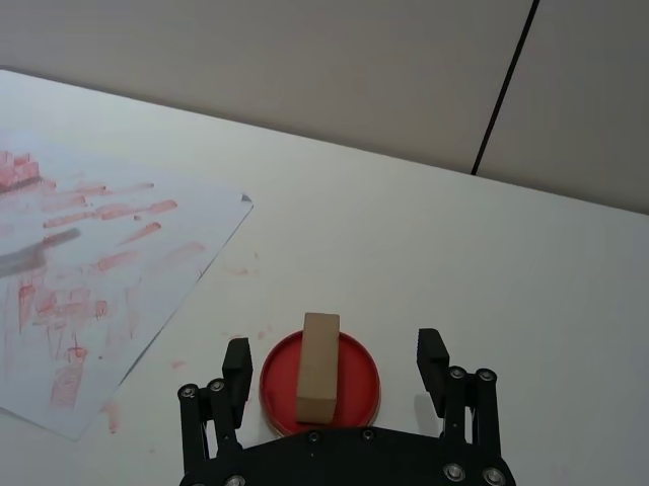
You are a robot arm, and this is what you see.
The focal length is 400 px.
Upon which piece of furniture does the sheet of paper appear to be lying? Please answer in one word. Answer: Table
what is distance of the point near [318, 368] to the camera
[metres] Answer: 0.192 m
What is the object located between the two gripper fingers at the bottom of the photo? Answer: It is a rectangular, light brown block resting on a round red object.
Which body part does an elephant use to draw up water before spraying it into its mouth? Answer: An elephant uses its trunk to draw up water.
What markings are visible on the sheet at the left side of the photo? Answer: Red and grey smudges and streaks
